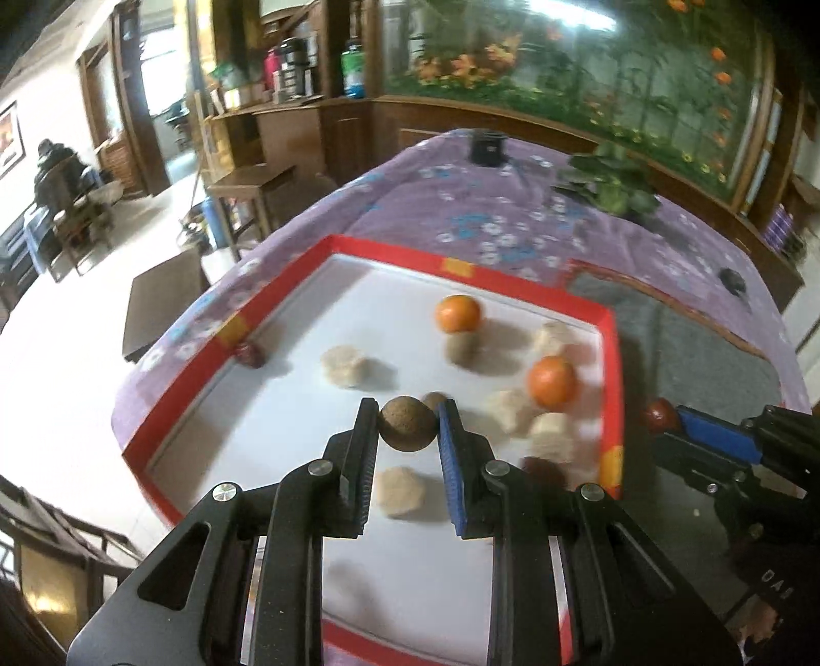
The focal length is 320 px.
1. When painting this scene from back to front, would the brown round fruit at (408, 424) be painted before the green plant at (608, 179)?
no
2. Sweeping across the image from its left edge, which of the brown round fruit at (408, 424) or the green plant would the gripper draw level with first?
the brown round fruit
3. If the aim is to nudge the brown round fruit at (408, 424) so it ends up further from the green plant, should the gripper contact the brown round fruit at (408, 424) on its right or left side from the camera's perspective?
right
4. Towing the brown round fruit at (408, 424) and the green plant away from the lens together, is the green plant the trailing one?
no
5. In a coordinate system for this image where y increases upward, would the brown round fruit at (408, 424) get a lower y value than the green plant?
yes
